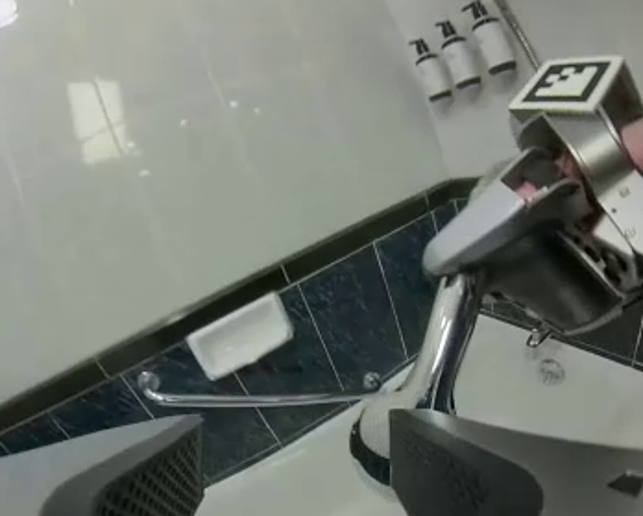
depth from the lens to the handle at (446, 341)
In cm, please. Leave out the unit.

16.2

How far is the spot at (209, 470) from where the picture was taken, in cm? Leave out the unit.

60.6

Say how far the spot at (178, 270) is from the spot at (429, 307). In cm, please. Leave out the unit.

72.5

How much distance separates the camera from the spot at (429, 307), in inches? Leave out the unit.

33.6

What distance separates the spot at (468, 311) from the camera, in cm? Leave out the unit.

16.6

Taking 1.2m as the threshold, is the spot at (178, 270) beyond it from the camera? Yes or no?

no

